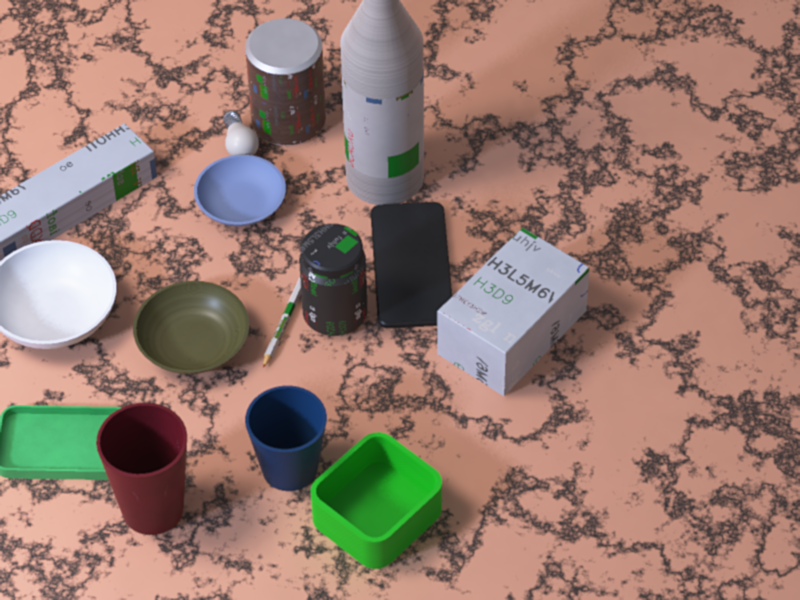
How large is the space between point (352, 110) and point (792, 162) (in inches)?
17.50

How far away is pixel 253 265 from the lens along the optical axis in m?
2.34

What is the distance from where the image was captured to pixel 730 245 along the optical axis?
2.35 meters

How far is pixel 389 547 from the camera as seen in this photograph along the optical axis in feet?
6.92

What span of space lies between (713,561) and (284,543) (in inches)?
14.60

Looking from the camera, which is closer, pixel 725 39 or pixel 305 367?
pixel 305 367

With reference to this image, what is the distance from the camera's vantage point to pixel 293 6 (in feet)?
8.37

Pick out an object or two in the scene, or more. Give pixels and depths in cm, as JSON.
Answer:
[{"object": "phone", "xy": [410, 263], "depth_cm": 232.7}, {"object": "pencil", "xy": [282, 323], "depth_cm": 228.5}]

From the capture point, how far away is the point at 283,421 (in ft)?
7.16

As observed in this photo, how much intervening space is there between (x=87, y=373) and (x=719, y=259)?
1.975 feet

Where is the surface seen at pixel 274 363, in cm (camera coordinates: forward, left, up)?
(226.6, 11.5, -5.8)

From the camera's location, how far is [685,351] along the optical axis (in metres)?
2.27

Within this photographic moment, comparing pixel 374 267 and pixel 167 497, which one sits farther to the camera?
pixel 374 267

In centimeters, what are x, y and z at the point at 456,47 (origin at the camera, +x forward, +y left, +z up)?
(251.2, -5.7, 25.7)

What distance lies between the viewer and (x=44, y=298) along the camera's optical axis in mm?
2310

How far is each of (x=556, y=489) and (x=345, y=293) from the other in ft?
0.85

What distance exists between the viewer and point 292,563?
6.996ft

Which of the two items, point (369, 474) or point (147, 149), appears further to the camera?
point (147, 149)
